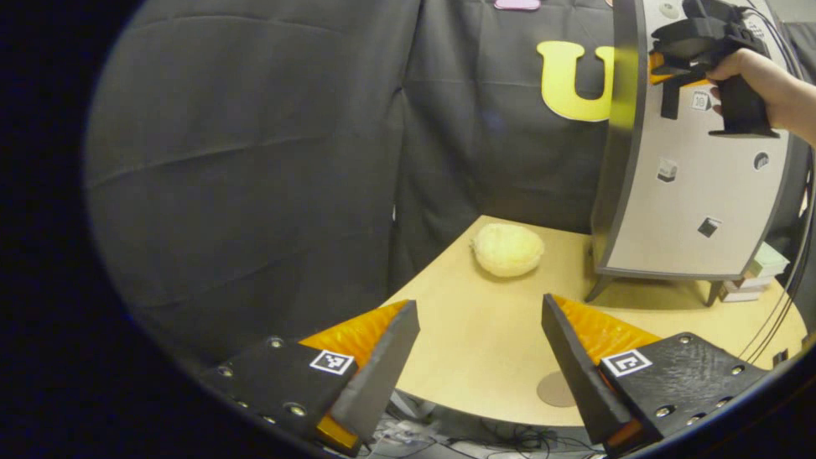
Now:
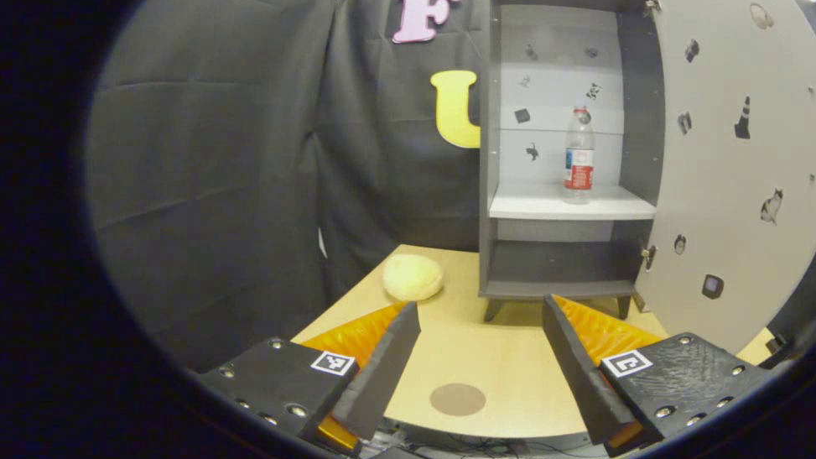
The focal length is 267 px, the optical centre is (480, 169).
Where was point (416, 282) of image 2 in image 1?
[518, 255]
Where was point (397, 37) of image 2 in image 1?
[499, 3]
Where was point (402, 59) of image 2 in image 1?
[504, 24]
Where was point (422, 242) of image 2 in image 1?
[502, 214]
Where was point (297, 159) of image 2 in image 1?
[382, 114]
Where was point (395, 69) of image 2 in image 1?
[497, 33]
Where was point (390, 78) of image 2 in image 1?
[492, 41]
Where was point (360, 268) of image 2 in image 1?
[431, 237]
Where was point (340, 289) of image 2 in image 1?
[404, 259]
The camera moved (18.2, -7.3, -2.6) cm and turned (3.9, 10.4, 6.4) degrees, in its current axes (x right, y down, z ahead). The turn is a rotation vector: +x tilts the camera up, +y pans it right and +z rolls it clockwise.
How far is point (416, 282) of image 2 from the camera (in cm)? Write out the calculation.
Match in image 1: (518, 255)
Lens distortion: too large to triangulate
Depth by eye ≈ 65.7 cm
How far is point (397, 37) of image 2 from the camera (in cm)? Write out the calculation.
Match in image 1: (499, 3)
Lens distortion: too large to triangulate
Depth by eye ≈ 98.1 cm
